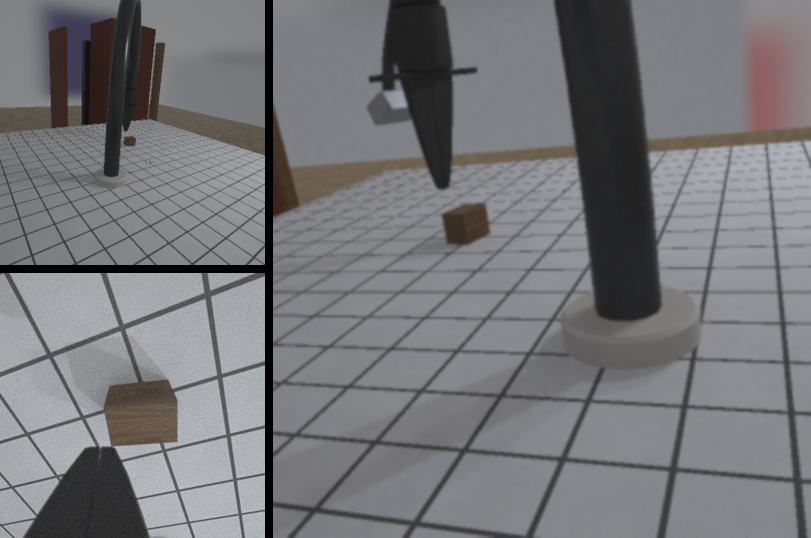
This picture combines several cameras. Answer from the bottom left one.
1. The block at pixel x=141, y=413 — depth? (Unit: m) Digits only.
0.113
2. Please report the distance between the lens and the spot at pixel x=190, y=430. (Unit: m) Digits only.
0.160
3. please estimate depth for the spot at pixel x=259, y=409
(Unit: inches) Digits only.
6.0
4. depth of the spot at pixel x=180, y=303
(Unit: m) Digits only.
0.118
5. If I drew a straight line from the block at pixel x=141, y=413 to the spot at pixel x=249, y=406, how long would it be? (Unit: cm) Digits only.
8.8
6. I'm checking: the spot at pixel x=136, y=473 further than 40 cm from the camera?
No
